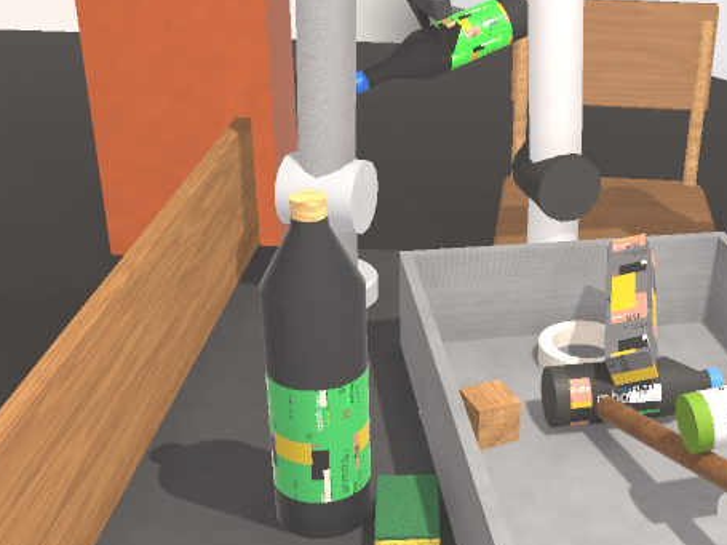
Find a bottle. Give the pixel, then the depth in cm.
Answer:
(317, 376), 89.4 cm

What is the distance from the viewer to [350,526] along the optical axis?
97.1cm

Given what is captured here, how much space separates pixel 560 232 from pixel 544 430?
0.321 m

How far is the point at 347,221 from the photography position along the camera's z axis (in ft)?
4.253

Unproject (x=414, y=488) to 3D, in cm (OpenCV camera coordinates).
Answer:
(4.6, 19.6, 97.1)

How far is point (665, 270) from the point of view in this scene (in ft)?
4.161

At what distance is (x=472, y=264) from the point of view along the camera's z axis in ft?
4.061

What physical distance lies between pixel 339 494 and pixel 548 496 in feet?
0.667

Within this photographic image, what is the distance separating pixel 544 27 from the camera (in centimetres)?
122.4

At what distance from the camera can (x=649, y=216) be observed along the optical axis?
7.014 feet

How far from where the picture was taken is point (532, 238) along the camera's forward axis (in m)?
1.353

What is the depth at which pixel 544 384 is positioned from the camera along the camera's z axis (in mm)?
1117

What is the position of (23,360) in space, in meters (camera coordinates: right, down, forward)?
(-0.789, 0.206, 2.614)

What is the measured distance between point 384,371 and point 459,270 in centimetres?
14.5
